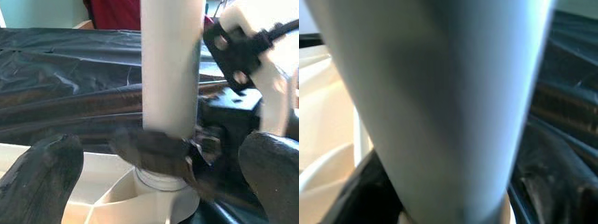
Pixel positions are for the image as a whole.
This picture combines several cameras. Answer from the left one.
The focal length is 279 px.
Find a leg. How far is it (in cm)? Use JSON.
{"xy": [171, 41], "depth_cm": 13.9}
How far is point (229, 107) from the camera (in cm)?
15.4
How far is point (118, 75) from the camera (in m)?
0.397
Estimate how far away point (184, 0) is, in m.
0.131
